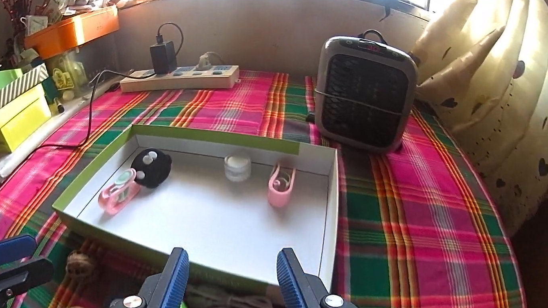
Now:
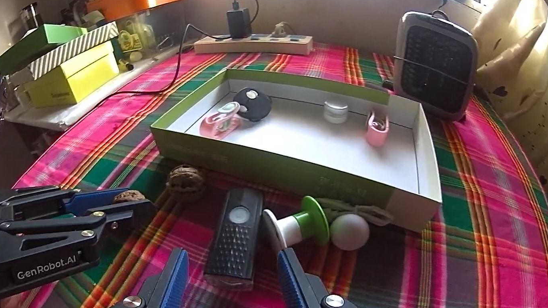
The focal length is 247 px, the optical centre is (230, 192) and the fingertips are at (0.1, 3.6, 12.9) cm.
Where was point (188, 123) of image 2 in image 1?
[90, 194]
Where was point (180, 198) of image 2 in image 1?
[79, 280]
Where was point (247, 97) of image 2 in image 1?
[143, 163]
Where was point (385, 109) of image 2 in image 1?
[294, 159]
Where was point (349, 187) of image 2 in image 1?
[222, 279]
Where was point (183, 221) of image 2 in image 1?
[83, 302]
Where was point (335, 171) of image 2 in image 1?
[204, 267]
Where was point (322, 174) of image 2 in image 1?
[193, 268]
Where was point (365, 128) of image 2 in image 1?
[267, 188]
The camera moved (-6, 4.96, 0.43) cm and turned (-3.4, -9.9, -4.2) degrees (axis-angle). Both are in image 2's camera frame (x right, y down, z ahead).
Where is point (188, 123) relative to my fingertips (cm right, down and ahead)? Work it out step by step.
Match in image 1: (90, 194)
Lens distortion: noticeable, but triangulation still works here
Without the rotation = (90, 194) rotated by (3.4, 9.9, 4.2) degrees = (142, 172)
Shift in y = 172 - 123 = 49 px
Pixels from centre = 172 - 192 = -20 px
Depth = (focal length * move down - pixels from centre * move ahead) / shift = (247 * 4.96 - (-20) * 0.43) / 49 = (1225.12 - (-8.6)) / 49 = 1233.72 / 49 = 25.2 cm
Right of the camera: about -4.4 cm
Down from the camera: about -7.4 cm
From the fingertips = (right, down, depth) - fingertips = (-4.4, -7.4, 25.2) - (0.1, 3.6, 12.9) = (-4.5, -11.0, 12.3) cm
Between the fingers? no
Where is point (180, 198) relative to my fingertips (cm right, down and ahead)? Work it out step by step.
Match in image 1: (79, 280)
Lens distortion: too large to triangulate
Estimated depth: about 18.1 cm
Right of the camera = (x - centre x) * depth / focal length = (180 - 230) * 18.1 / 247 = -3.7 cm
Down from the camera = (y - centre y) * depth / focal length = (198 - 192) * 18.1 / 247 = 0.4 cm
From the fingertips = (right, down, depth) - fingertips = (-3.7, 0.4, 18.1) - (0.1, 3.6, 12.9) = (-3.8, -3.2, 5.2) cm
Between the fingers? no
